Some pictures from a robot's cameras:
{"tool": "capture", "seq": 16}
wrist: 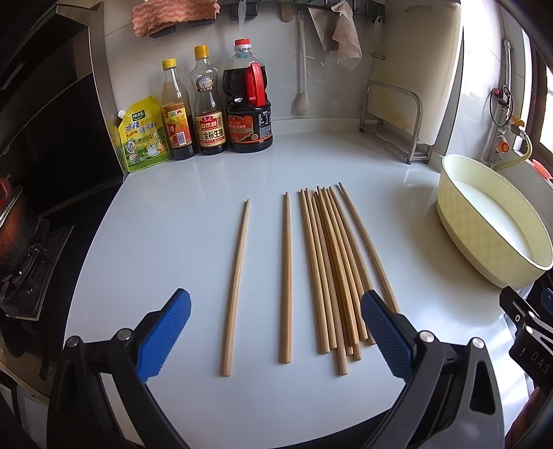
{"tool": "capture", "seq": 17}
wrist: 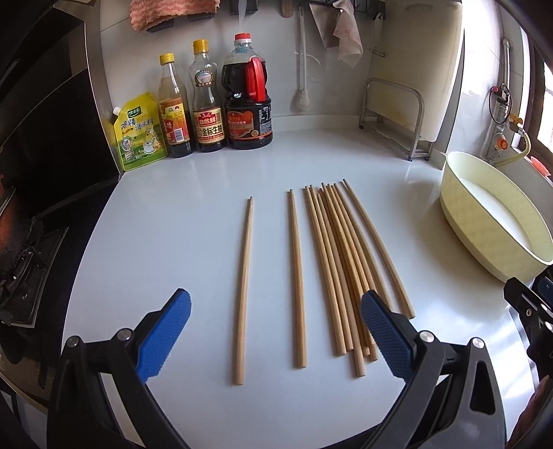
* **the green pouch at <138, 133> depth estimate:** 38.8 centimeters.
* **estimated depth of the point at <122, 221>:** 28.4 centimeters.
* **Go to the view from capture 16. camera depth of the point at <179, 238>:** 26.8 centimeters.
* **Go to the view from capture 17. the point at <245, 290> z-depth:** 19.9 centimeters.
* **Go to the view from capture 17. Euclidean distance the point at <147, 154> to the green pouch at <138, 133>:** 6.1 centimeters.
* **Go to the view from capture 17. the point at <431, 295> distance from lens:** 18.1 centimeters.
